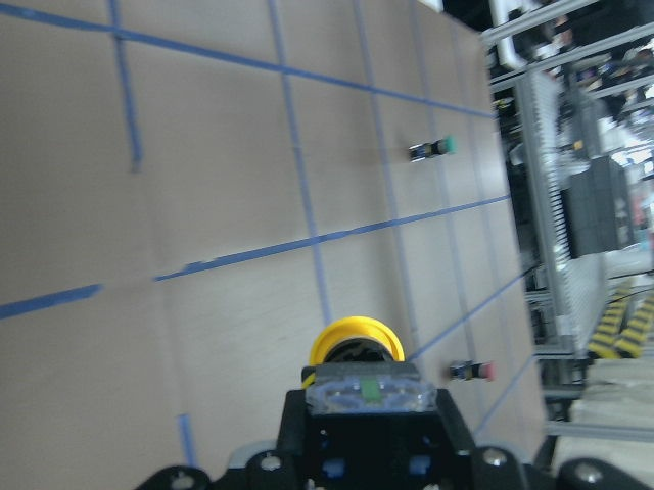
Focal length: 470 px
Which has the larger distance to the camera, the spot at <439, 162> or the spot at <135, 280>? Format: JSON Answer: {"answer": "spot at <439, 162>"}
Checking: how far is the spot at <430, 284> from my camera right now, in metres? Format: JSON Answer: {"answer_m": 0.938}
Work out how much farther the spot at <361, 291> lies from the camera than the spot at <124, 418> does. Report lengths in metres. Format: JSON Answer: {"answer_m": 0.324}
